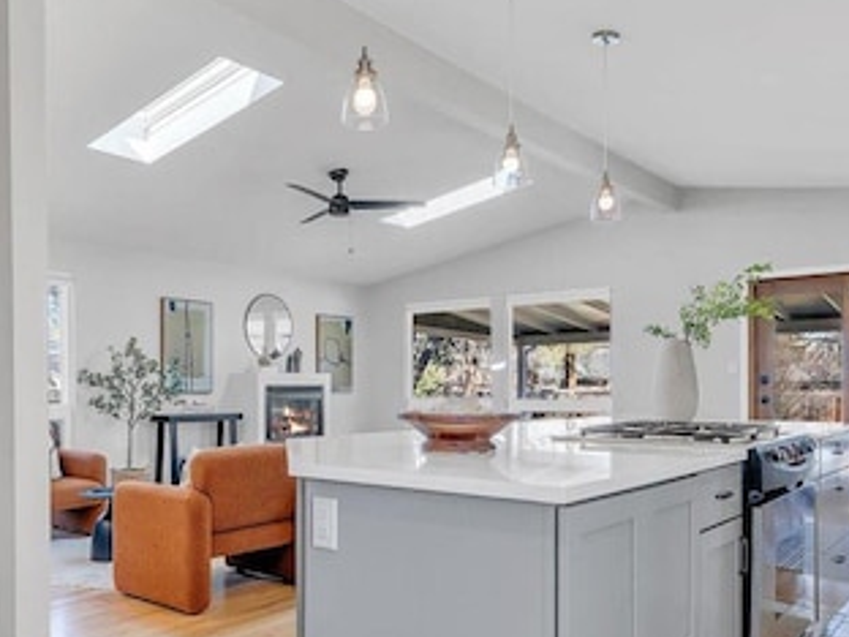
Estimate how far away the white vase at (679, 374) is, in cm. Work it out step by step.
Edges: (677, 337), (677, 420)
Physical span ≈ 29.8 cm
Apparent span = 420 − 337 = 83 px
Focal length ≈ 850 px
Depth = focal length × physical span ÷ apparent span = 850 × 29.8 ÷ 83 = 305.2 cm
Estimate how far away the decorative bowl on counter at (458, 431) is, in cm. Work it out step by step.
Edges: (400, 417), (515, 420)
Physical span ≈ 28.6 cm
Apparent span = √((515 − 400)² + (420 − 417)²) = 115 px
Depth = focal length × physical span ÷ apparent span = 850 × 28.6 ÷ 115 = 211.4 cm
